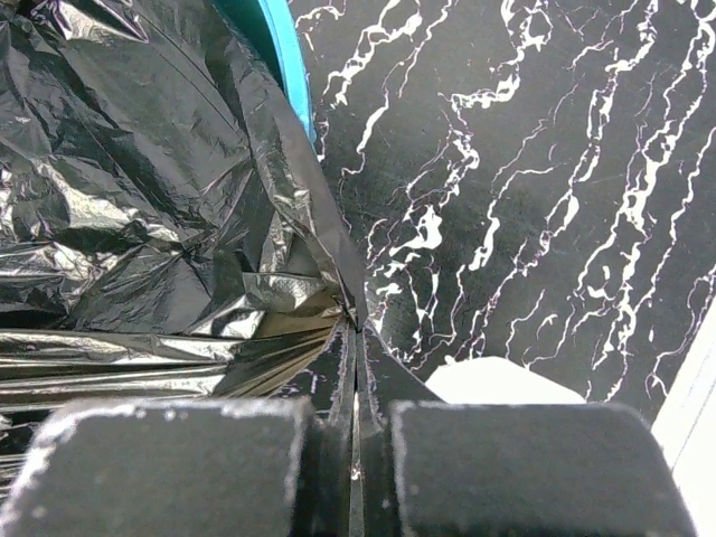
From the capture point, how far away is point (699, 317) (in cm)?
39.2

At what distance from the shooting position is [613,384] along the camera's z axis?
395 mm

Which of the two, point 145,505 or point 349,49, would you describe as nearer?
point 145,505

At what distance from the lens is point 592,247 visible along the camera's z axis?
1.302 ft

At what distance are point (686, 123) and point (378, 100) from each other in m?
0.281

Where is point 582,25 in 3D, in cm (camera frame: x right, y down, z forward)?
(20.2, -22.8, 39.9)

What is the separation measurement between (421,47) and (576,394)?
34.9 cm

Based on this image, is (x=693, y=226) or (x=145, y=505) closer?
(x=145, y=505)

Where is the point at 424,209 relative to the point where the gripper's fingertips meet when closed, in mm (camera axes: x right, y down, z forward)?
(59, -78, 255)

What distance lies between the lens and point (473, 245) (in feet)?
1.319

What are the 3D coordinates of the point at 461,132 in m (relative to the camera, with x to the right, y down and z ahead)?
(0.091, -0.130, 0.403)

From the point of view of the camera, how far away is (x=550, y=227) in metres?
0.399

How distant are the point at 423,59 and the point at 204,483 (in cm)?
43.6

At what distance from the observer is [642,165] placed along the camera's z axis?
395 mm

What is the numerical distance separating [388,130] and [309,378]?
1.150ft

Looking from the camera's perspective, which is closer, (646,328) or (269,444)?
(269,444)

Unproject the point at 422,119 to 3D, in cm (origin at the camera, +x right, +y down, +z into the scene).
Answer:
(5.6, -14.3, 40.5)

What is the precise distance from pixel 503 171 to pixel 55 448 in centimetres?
41.3

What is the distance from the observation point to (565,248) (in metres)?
0.398

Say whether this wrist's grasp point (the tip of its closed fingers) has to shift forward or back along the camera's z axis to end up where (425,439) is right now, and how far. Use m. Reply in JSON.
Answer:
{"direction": "back", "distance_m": 0.107}

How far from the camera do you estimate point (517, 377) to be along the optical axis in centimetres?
39.5

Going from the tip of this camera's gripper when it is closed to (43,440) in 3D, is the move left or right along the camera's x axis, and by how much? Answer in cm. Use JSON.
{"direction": "left", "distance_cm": 2.3}

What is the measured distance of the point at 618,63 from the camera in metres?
0.397

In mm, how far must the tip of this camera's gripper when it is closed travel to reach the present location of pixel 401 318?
259
